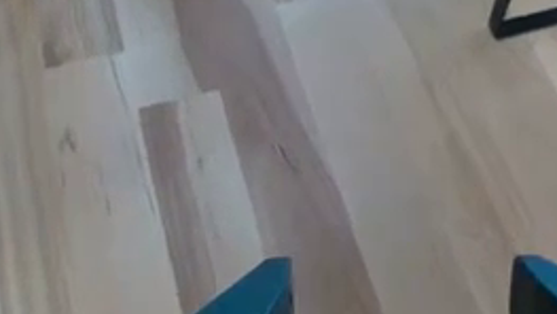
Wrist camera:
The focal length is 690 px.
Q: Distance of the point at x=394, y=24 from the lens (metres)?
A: 0.394 metres
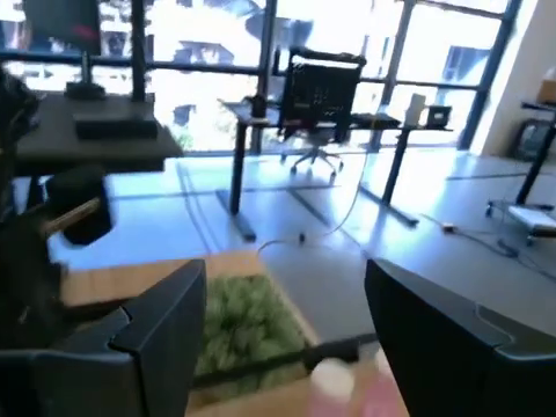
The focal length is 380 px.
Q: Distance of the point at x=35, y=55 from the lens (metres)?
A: 2.734 metres
